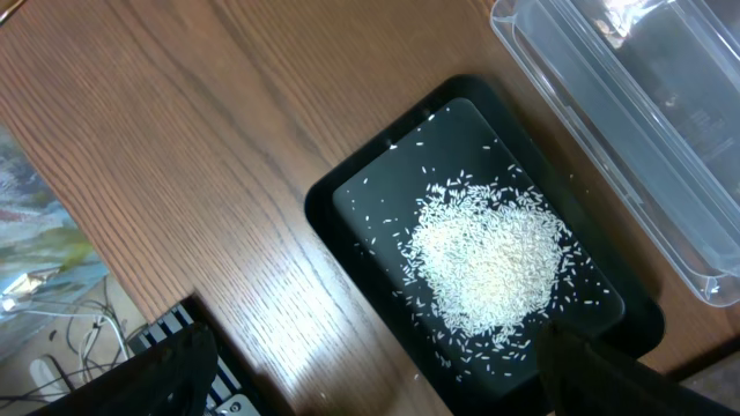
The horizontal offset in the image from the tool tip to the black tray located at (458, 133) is 7.8 cm to the right.
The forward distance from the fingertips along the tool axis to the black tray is 26.7 cm.
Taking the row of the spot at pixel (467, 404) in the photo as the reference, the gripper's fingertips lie above it.
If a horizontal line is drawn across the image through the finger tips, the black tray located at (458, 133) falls above it.
